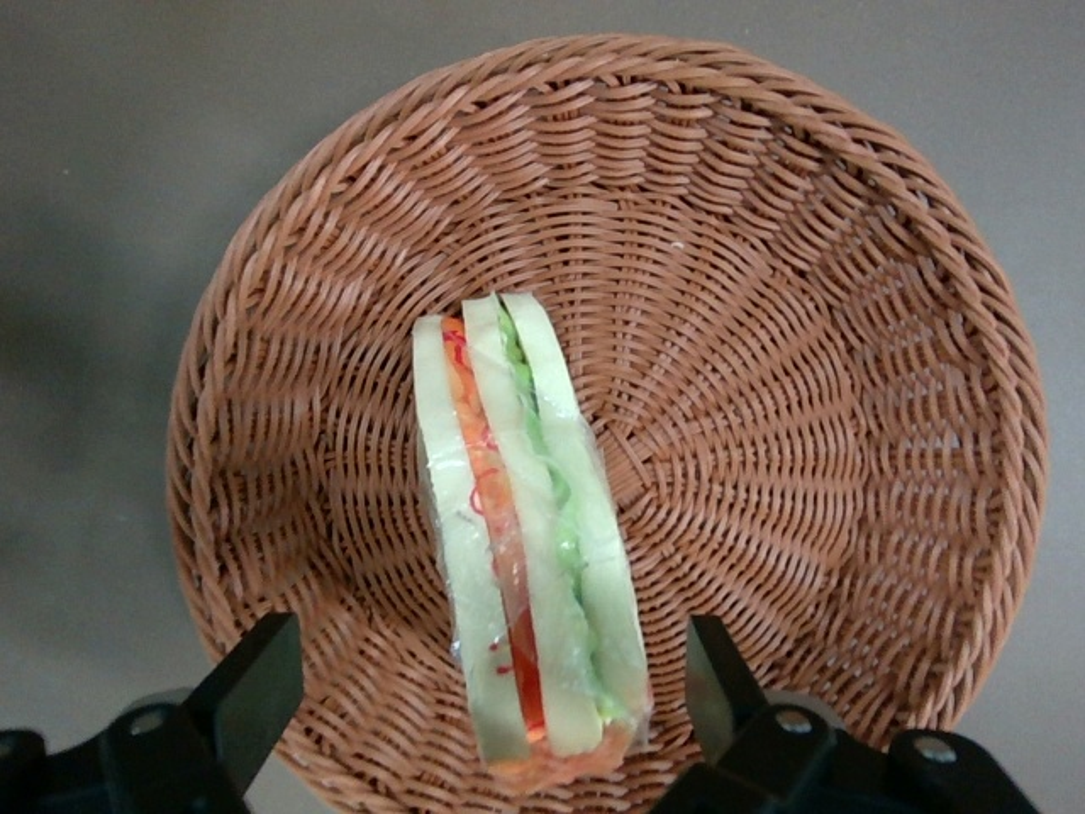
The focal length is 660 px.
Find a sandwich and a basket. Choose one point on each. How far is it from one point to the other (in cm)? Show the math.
Sandwich: at (528, 543), depth ≈ 17.9 cm
Basket: at (814, 340), depth ≈ 25.4 cm
Offset across the image ≈ 12.6 cm
Depth offset = 25.4 - 17.9 = 7.5 cm
Distance = √(offset across the image² + depth offset²) = √(12.6² + 7.5²) = 14.7 cm
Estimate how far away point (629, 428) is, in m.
0.255
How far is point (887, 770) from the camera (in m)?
0.099
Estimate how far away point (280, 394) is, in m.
0.237
